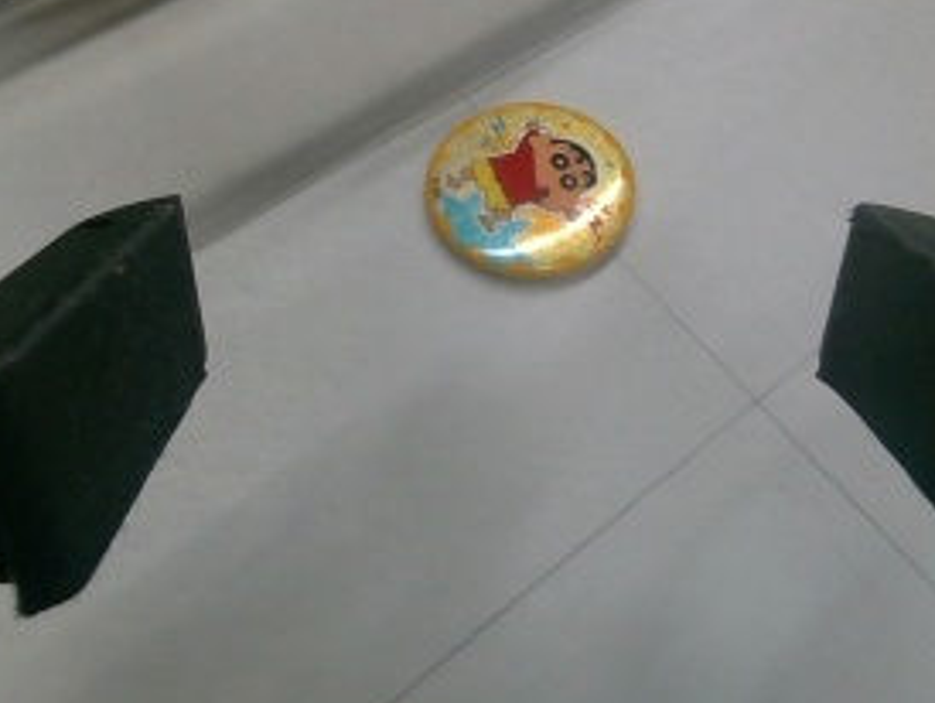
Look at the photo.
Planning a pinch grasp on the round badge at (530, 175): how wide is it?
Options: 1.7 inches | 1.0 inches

1.7 inches

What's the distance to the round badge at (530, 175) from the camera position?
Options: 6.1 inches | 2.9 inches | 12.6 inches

6.1 inches

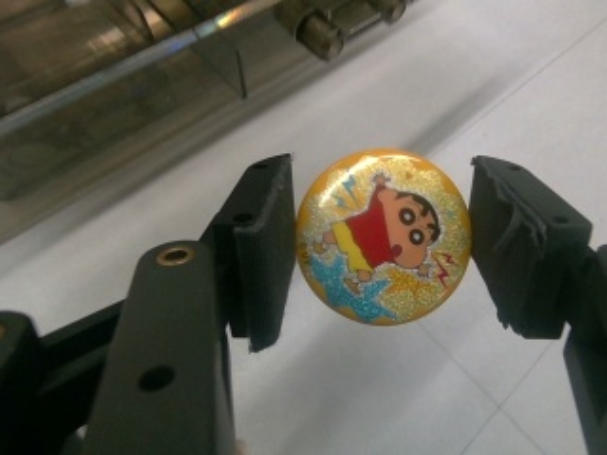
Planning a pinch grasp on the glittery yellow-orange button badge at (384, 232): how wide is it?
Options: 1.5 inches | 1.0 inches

1.5 inches

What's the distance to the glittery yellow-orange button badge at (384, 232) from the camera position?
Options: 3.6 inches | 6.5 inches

3.6 inches

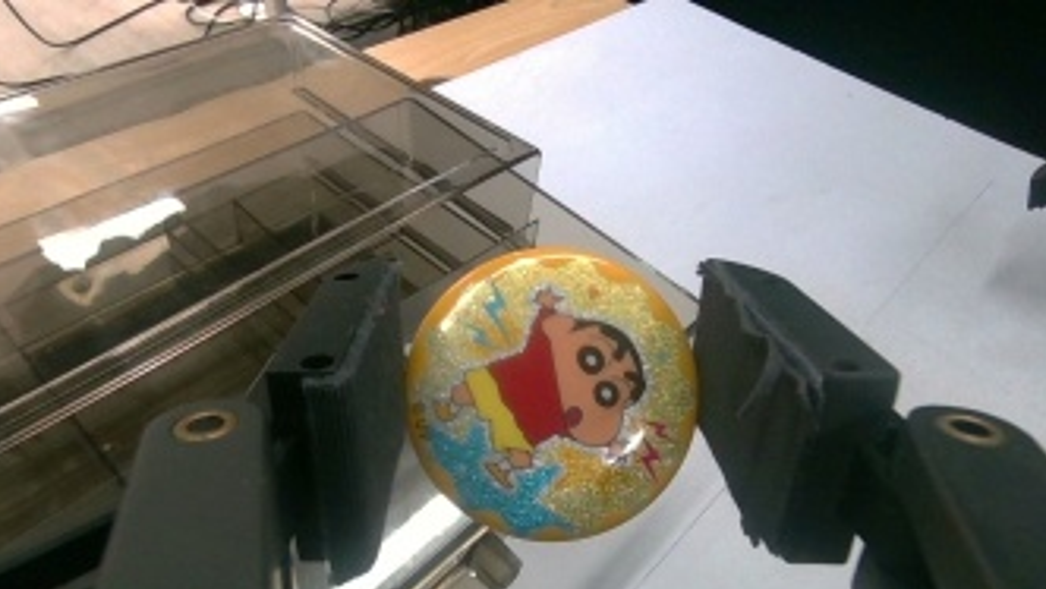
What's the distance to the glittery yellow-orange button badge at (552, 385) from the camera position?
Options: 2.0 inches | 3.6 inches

3.6 inches

